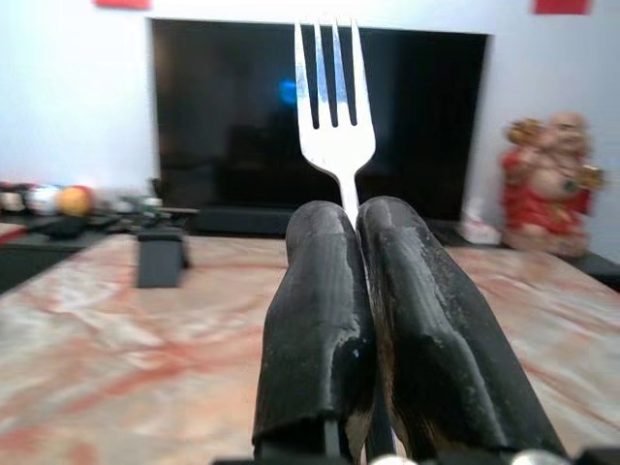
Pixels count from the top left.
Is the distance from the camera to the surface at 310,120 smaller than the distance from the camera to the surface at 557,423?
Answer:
yes
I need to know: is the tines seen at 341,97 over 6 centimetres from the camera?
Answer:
yes
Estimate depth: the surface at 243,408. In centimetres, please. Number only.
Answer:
33.6
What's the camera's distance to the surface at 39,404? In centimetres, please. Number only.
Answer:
33.5
